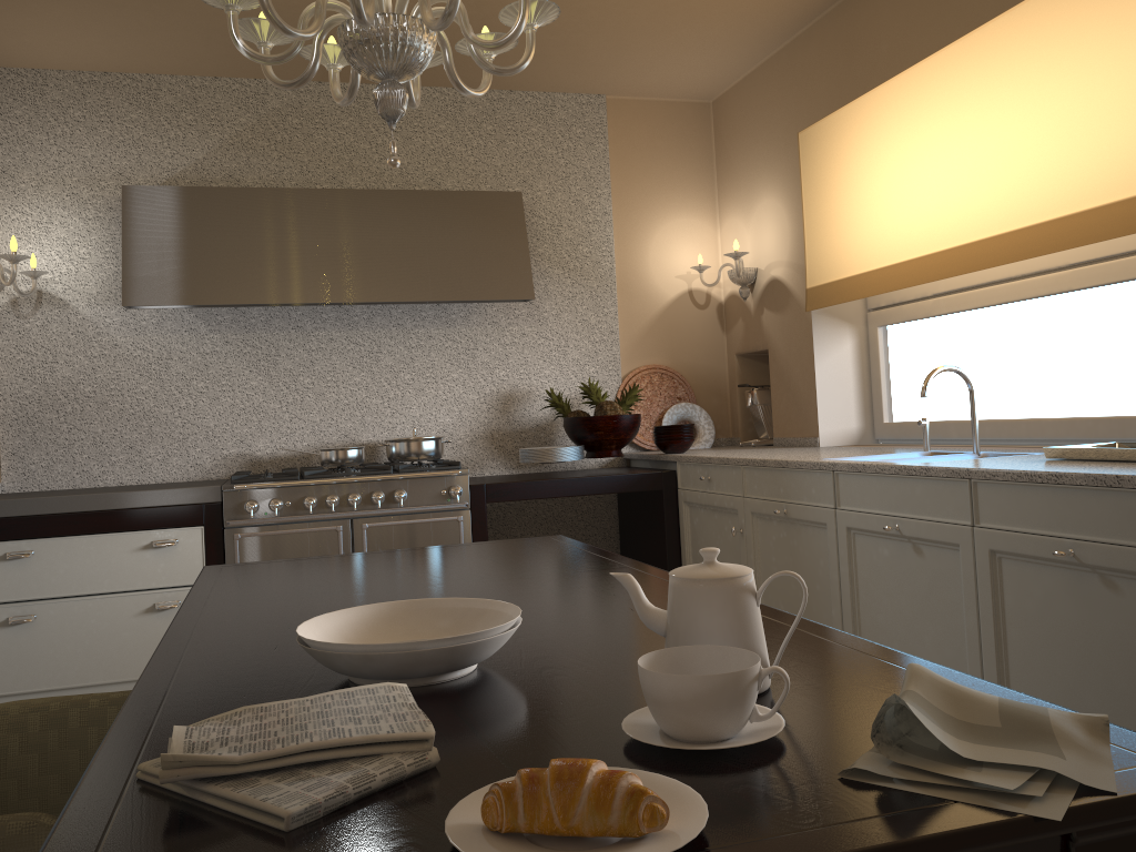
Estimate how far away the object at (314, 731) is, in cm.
92.7
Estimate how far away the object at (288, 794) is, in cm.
89.1
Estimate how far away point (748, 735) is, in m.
0.930
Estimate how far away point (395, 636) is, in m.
1.217
